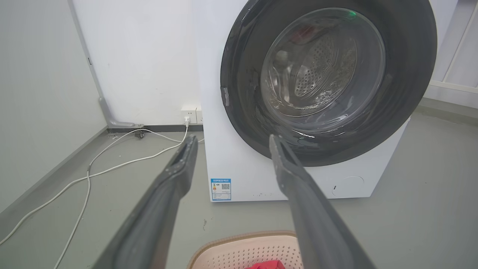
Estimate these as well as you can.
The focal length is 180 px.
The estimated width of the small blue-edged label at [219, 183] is 7 cm.
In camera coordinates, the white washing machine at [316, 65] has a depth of 49 cm.
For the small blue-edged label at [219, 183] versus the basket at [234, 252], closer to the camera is the basket.
